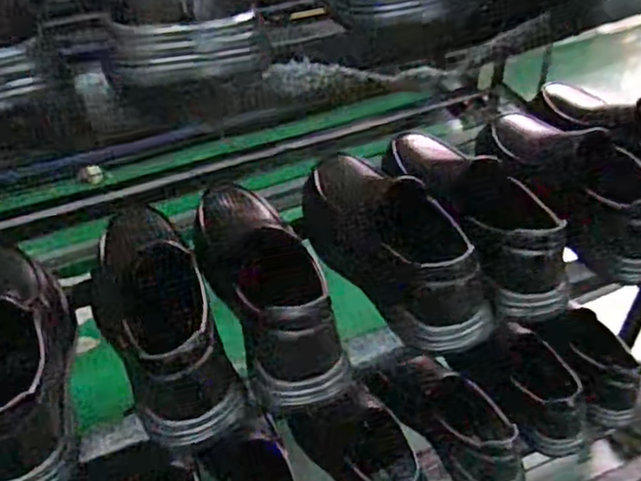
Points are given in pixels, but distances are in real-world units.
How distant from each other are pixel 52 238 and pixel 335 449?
1.278 ft

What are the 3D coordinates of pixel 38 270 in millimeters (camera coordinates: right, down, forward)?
(-249, 26, 607)

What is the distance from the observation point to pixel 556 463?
114.9 centimetres

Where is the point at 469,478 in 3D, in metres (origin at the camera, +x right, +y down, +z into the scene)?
(0.170, 0.272, 0.786)

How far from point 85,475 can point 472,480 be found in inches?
16.70

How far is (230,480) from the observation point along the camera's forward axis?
2.456 feet

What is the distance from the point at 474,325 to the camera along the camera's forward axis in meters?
0.585

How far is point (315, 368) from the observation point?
1.787ft

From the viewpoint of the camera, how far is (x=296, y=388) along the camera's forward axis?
54.3cm

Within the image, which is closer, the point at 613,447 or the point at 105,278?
the point at 105,278

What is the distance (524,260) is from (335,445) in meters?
0.334

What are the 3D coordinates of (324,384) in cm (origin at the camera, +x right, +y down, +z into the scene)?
(0.3, 11.4, 54.4)

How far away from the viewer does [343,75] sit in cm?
37.2

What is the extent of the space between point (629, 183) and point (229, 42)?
1.436 feet

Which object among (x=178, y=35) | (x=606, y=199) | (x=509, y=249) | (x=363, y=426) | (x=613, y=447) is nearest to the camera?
(x=178, y=35)

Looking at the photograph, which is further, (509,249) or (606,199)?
(606,199)

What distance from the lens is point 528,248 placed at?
0.579 metres

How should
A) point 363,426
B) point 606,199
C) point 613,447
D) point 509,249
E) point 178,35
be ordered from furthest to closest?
point 613,447 > point 363,426 > point 606,199 > point 509,249 > point 178,35

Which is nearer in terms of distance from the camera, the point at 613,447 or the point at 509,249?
the point at 509,249

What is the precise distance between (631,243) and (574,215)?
5.8cm

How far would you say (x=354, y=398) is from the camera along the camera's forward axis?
31.44 inches

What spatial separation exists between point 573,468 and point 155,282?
84.7 centimetres

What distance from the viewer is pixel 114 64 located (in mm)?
317
